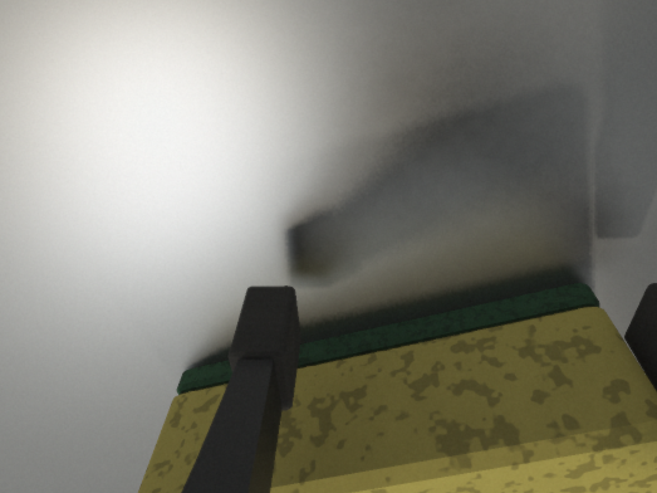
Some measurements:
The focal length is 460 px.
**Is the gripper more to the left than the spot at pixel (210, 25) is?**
no

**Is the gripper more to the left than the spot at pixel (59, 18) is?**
no

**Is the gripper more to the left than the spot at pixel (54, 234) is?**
no

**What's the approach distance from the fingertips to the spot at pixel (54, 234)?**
1 centimetre

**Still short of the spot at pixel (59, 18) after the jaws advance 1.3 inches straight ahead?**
no

